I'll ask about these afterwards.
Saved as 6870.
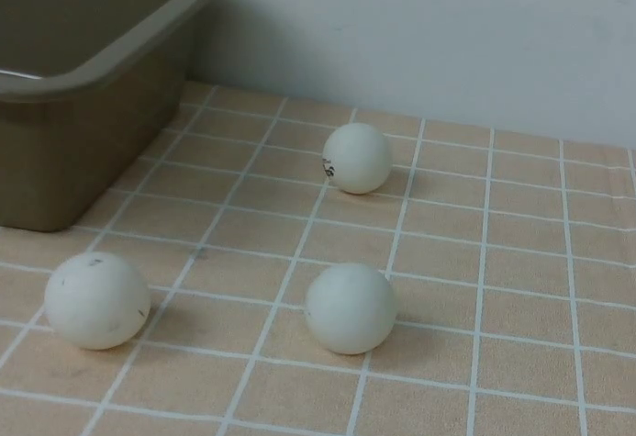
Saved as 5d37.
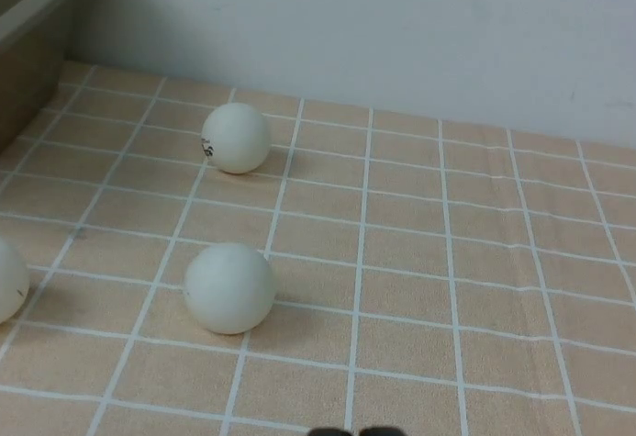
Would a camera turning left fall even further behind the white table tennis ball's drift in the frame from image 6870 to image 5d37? No.
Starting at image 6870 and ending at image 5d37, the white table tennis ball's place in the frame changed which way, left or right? Left.
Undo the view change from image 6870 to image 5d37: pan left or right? Left.
